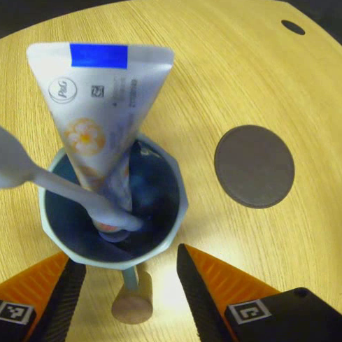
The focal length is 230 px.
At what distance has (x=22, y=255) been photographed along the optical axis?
195 millimetres

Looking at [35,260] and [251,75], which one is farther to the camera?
[251,75]

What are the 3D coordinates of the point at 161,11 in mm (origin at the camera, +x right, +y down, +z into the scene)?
(0, -327, 311)

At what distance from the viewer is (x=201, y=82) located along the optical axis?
26.9cm

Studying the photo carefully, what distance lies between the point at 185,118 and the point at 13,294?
9.61 inches

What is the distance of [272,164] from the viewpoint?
24.5 cm

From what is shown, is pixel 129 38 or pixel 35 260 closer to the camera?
pixel 35 260

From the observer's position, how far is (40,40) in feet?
0.899

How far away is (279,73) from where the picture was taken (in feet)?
0.949

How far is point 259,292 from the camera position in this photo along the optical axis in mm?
88

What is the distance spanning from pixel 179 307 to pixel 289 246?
145 millimetres

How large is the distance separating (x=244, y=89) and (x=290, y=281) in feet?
0.921

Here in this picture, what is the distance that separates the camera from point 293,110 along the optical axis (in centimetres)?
27.2

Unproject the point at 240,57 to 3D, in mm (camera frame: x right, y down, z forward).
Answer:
(114, -190, 290)

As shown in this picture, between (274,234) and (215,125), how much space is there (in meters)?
0.158

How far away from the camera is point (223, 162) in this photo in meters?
0.241
